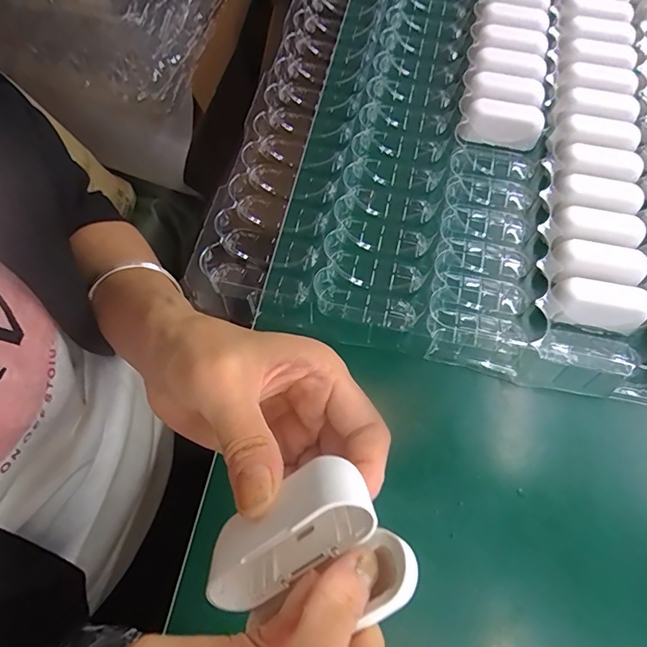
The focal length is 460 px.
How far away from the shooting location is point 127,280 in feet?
0.918

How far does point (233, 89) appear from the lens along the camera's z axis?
1435 millimetres

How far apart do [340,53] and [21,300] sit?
13.50 inches

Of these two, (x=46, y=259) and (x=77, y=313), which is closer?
(x=46, y=259)

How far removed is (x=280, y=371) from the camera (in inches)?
7.73

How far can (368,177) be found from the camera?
1.174ft

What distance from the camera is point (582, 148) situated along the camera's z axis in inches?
13.47

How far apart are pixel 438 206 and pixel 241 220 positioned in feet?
0.487

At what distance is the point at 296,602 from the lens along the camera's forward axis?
0.141 m

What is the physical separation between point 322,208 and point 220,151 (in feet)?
4.118

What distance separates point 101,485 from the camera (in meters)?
0.324

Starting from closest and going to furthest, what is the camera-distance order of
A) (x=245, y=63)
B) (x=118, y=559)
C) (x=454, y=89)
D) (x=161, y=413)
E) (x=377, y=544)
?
1. (x=377, y=544)
2. (x=161, y=413)
3. (x=118, y=559)
4. (x=454, y=89)
5. (x=245, y=63)

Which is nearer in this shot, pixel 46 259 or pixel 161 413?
pixel 161 413

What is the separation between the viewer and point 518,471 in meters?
0.395

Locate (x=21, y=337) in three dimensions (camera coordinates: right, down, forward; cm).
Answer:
(-15.5, 0.8, 23.9)

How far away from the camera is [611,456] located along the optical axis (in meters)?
0.328

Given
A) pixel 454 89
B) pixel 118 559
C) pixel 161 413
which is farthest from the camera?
pixel 454 89

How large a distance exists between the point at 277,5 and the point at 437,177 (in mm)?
870

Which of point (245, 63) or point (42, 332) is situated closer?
point (42, 332)

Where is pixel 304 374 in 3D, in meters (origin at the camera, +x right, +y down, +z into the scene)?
(-0.008, 0.022, 0.195)

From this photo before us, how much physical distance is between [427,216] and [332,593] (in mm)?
285

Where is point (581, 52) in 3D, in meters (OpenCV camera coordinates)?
(0.220, -0.230, 0.394)

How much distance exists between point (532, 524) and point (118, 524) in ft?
1.123
